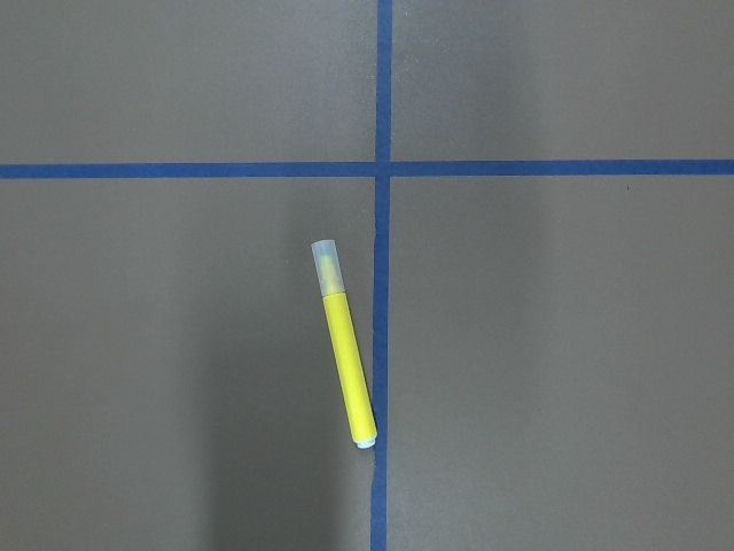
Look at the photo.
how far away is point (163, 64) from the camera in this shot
In this image, the depth of point (163, 64) is roughly 37.0 cm.

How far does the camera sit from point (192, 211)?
Measured from the camera, point (192, 211) is 36.3 cm away.

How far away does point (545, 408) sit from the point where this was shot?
The estimated depth of point (545, 408) from the camera is 34.1 cm.

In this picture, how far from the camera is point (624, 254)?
The distance from the camera to point (624, 254) comes out to 34.5 cm.

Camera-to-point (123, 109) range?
The distance between the lens and point (123, 109) is 36.9 cm.

